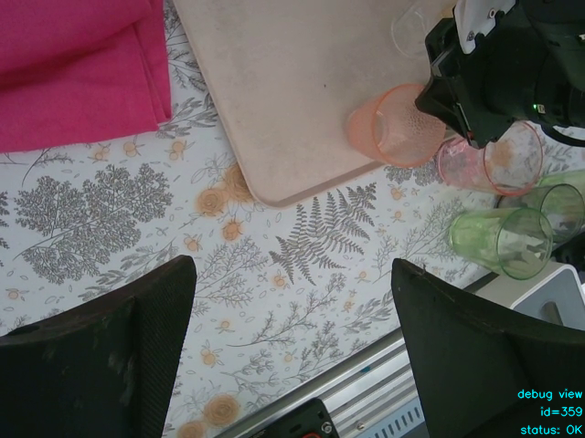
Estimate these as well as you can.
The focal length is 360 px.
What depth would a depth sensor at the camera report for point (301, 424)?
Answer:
About 432 millimetres.
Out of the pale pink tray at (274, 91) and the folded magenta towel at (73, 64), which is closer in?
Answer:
The folded magenta towel.
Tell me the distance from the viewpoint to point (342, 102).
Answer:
About 420 millimetres.
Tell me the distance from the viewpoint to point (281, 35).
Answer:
About 395 millimetres.
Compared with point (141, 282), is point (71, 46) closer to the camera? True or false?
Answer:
False.
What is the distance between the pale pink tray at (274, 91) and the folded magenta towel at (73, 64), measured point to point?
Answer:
About 195 millimetres.
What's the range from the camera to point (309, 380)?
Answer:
About 442 millimetres.
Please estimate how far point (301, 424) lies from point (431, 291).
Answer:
About 401 millimetres.
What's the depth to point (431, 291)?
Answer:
About 103 millimetres.
